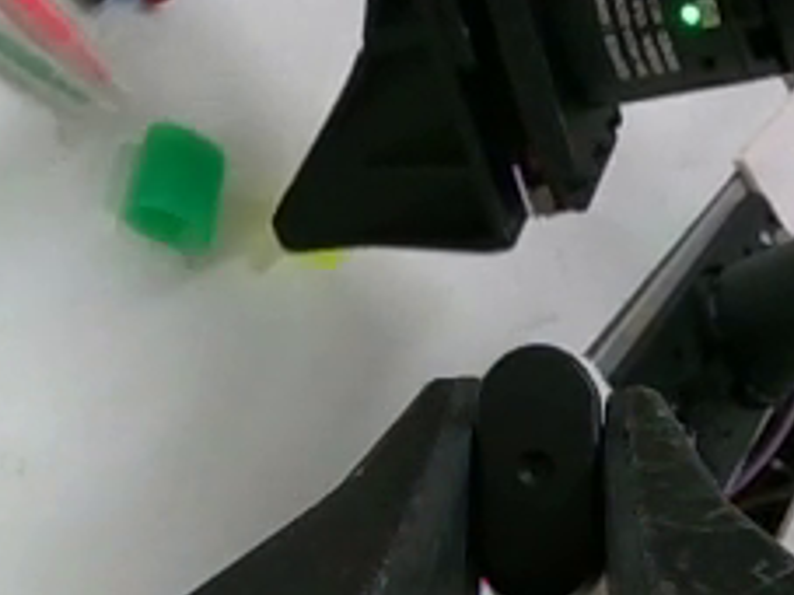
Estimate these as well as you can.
Does the green cap at (173,204) fit in 4.1 cm of space side to side?
yes
What's the distance to the green cap at (173,204) from the camera position? Roughly is fine.
38 cm
